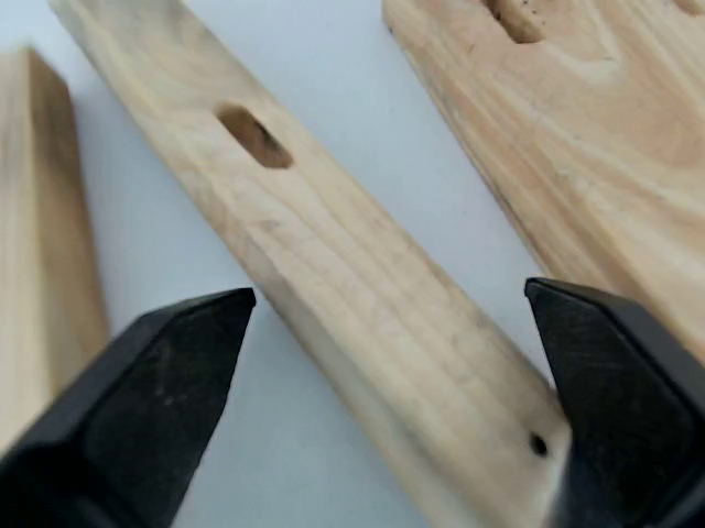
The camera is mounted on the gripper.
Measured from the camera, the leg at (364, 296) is three inches away.
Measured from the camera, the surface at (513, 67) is five inches away.
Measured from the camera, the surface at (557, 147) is four inches away.
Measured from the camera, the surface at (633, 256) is four inches away.
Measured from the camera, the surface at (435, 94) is six inches away.
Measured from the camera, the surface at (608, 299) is three inches away.
